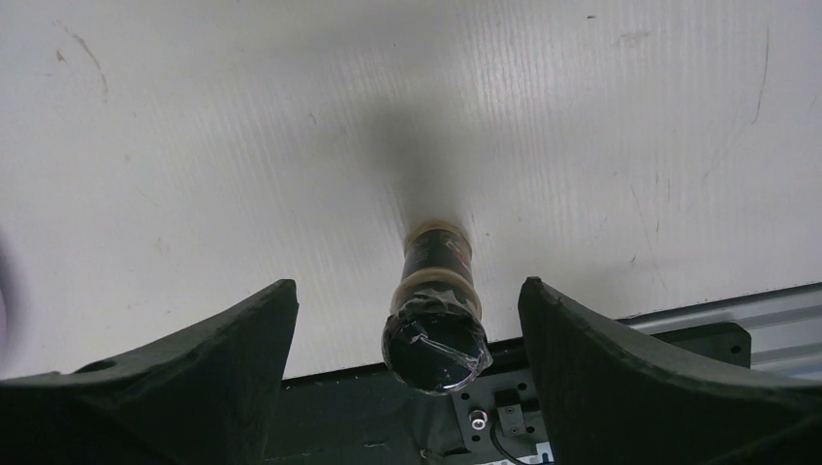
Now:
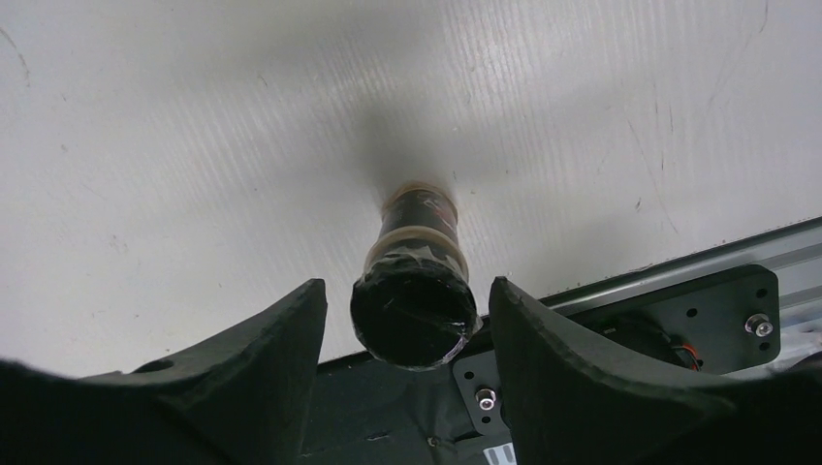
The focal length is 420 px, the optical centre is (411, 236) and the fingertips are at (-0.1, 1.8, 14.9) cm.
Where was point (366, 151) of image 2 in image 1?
[393, 185]
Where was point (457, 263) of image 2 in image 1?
[474, 307]
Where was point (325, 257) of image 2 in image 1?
[348, 278]
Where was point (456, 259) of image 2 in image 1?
[474, 303]
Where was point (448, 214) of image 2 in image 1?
[466, 256]
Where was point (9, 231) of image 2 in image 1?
[66, 224]
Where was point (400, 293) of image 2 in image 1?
[426, 330]
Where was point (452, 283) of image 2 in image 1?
[471, 326]
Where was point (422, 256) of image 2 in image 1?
[447, 300]
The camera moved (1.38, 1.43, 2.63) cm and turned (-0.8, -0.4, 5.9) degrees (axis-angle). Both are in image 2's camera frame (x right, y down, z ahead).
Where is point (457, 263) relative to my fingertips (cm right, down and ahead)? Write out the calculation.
In image 1: (474, 307)
Lens distortion: small
Corrected for the turn = (474, 307) rotated by (0.8, 0.4, -5.9) degrees = (484, 294)
Shift in y = 294 - 263 = 31 px
Pixels from centre = 294 - 236 = 58 px
Depth = (focal length * move down - pixels from centre * move ahead) / shift = (420 * 1.43 - 58 * 2.63) / 31 = (600.6 - 152.54) / 31 = 448.06 / 31 = 14.5 cm
Right of the camera = (x - centre x) * depth / focal length = (457 - 411) * 14.5 / 420 = 1.6 cm
Down from the camera = (y - centre y) * depth / focal length = (263 - 236) * 14.5 / 420 = 0.9 cm
From the fingertips = (right, down, depth) - fingertips = (1.6, 0.9, 14.5) - (-0.1, 1.8, 14.9) = (1.7, -0.9, -0.4) cm
Between the fingers? yes
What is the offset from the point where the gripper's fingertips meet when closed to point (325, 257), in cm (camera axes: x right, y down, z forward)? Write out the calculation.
In image 1: (348, 278)
Lens distortion: small
Corrected for the turn = (348, 278) rotated by (0.8, 0.4, -5.9) degrees = (355, 278)
Shift in x = 355 - 325 = 30 px
Pixels from centre = 355 - 411 = -56 px
Depth = (focal length * move right - pixels from centre * move ahead) / shift = (420 * 1.38 - (-56) * 2.63) / 30 = (579.6 - (-147.28)) / 30 = 726.88 / 30 = 24.2 cm
Right of the camera = (x - centre x) * depth / focal length = (325 - 411) * 24.2 / 420 = -5.0 cm
Down from the camera = (y - centre y) * depth / focal length = (257 - 236) * 24.2 / 420 = 1.2 cm
From the fingertips = (right, down, depth) - fingertips = (-5.0, 1.2, 24.2) - (-0.1, 1.8, 14.9) = (-4.9, -0.6, 9.3) cm
Between the fingers? no
